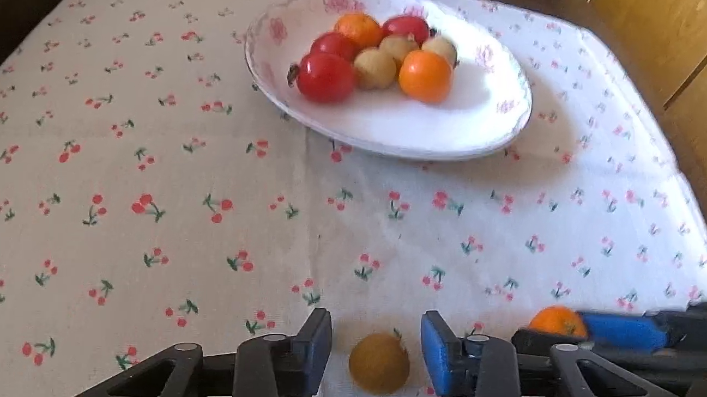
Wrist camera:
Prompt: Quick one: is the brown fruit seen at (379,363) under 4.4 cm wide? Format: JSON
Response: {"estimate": true}

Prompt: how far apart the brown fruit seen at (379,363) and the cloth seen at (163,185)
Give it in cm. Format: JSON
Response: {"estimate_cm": 14}

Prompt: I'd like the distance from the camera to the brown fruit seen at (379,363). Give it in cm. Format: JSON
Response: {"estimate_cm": 15}

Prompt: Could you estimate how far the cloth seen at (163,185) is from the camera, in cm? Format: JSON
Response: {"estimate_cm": 19}

